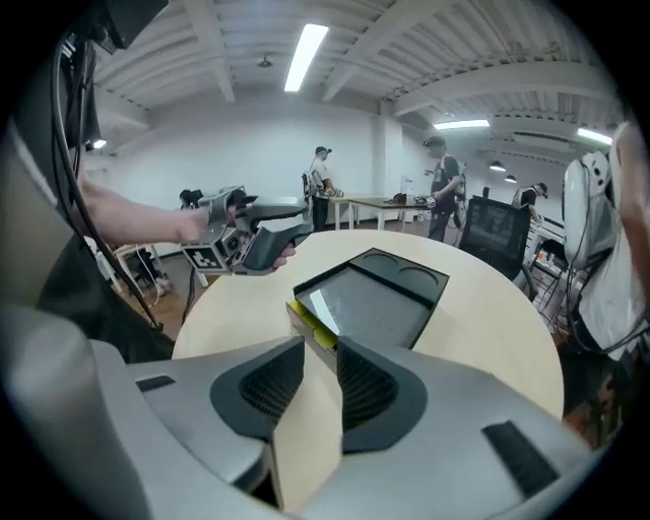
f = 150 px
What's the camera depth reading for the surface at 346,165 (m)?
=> 2.7m, roughly.
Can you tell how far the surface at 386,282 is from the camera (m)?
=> Its depth is about 0.3m.
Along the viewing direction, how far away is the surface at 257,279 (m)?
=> Depth: 0.4m.
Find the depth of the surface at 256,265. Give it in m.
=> Roughly 0.2m from the viewpoint.
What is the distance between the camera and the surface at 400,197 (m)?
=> The camera is 1.7m from the surface at 400,197.
